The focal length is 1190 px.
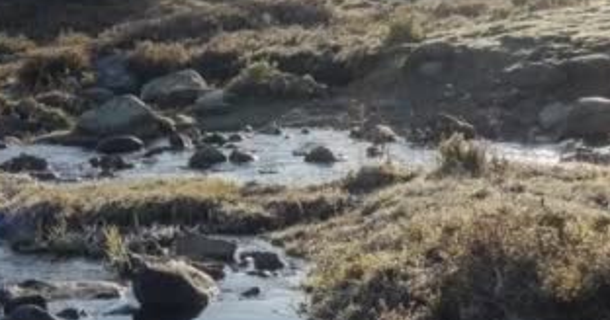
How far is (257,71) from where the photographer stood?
119 feet

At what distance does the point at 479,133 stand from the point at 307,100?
7.14 meters

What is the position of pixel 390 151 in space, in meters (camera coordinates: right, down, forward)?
(1.97, -0.20, 27.40)

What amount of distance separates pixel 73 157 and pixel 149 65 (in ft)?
36.5

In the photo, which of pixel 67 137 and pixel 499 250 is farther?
pixel 67 137

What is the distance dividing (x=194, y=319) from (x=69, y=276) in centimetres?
312

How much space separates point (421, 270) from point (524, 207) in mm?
1890

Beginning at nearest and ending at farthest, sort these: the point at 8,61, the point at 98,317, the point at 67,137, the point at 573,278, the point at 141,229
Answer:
the point at 573,278 < the point at 98,317 < the point at 141,229 < the point at 67,137 < the point at 8,61

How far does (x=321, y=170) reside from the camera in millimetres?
25384

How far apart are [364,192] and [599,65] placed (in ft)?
39.9

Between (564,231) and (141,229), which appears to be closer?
(564,231)

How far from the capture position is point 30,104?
34.6 meters

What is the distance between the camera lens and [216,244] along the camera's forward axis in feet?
60.9

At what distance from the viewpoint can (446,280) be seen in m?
13.8

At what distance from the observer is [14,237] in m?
20.5

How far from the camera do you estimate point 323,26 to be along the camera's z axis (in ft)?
149

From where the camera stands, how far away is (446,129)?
2908cm

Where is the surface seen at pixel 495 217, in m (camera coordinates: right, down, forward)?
(2.38, 0.72, 14.75)

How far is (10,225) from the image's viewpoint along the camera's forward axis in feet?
69.0

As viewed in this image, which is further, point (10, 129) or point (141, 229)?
point (10, 129)

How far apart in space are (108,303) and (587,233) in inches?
256

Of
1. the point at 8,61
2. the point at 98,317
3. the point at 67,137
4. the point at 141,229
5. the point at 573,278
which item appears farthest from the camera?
the point at 8,61

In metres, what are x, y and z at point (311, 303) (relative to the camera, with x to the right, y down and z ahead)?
(0.09, 1.88, 15.65)
